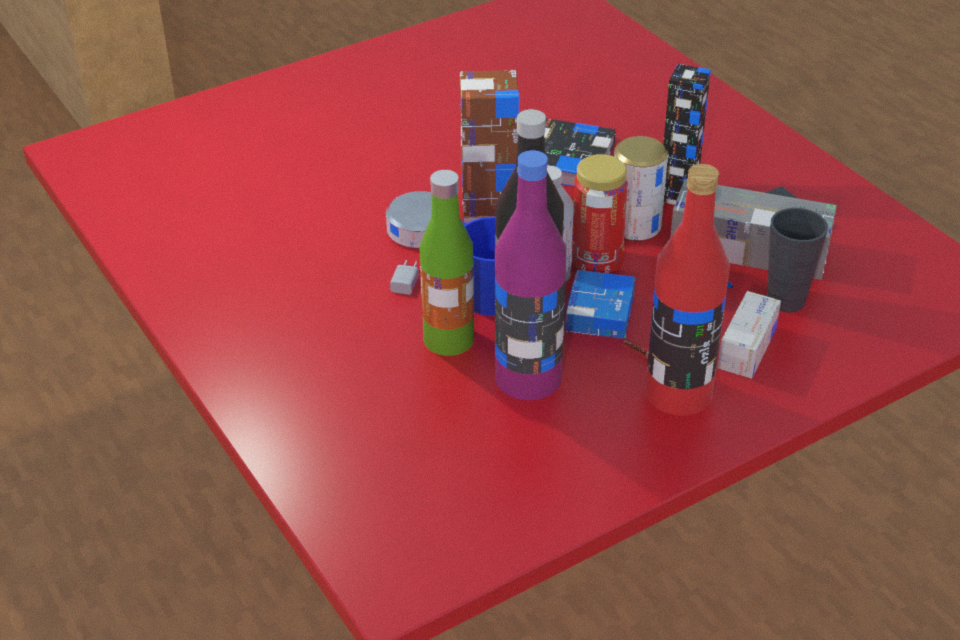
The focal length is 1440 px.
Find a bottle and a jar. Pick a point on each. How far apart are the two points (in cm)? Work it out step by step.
Bottle: pixel (530, 290), depth ~ 151.9 cm
Jar: pixel (599, 214), depth ~ 172.3 cm
Difference in the image plane ~ 13.1 cm
Depth difference = 172.3 - 151.9 = 20.4 cm
Straight-line distance = sqrt(difference in the image plane**2 + depth difference**2) = sqrt(13.1**2 + 20.4**2) = 24.2 cm
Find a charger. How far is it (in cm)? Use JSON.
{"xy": [404, 279], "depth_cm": 176.2}
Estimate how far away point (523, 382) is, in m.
1.61
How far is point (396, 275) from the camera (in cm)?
176.8
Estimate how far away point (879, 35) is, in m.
3.76
